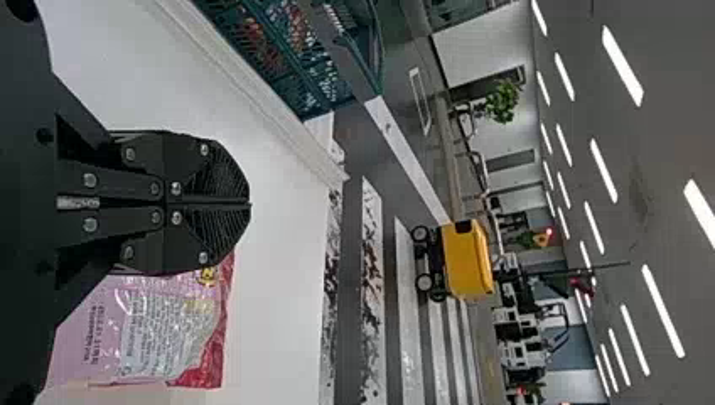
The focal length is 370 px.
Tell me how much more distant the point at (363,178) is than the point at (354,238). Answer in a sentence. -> My estimate is 0.43 metres.
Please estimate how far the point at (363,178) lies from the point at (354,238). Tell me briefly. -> roughly 0.63 metres
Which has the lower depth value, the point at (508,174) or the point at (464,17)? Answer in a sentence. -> Pretty sure it's the point at (464,17).
